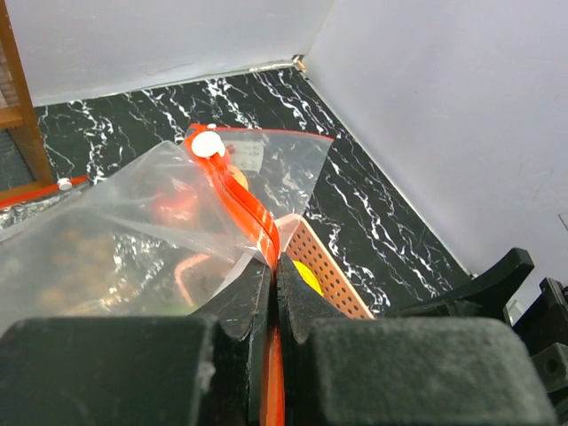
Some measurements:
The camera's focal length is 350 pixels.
Please determine whether point (469, 164) is closer to the camera than point (516, 34).
No.

Camera distance of point (477, 168) (centimetres)? Round it.
67

what depth is point (508, 92) at
Give it in centimetres. Round it.
59

How far is point (516, 34) to point (469, 164) (centimetres)? Round it.
23

what is distance of point (440, 192) to the camera
Give it in centimetres. Round it.
74

